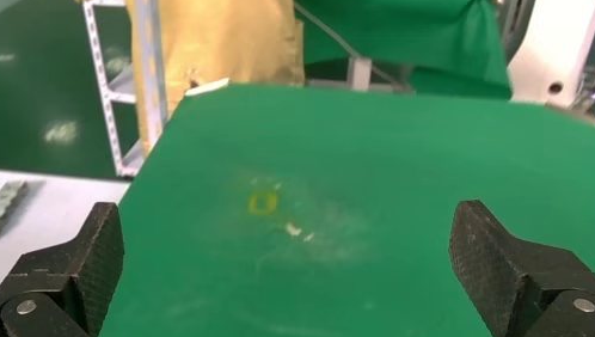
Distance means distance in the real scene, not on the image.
### From pixel (439,154), how far is pixel (142,190)?
~16 inches

### Camera distance of pixel (142,190)?
~25 inches

### What depth would a depth sensor at the camera report for pixel (439,154)?
~29 inches

### In this picture, how far from the camera is pixel (142,288)?
~20 inches

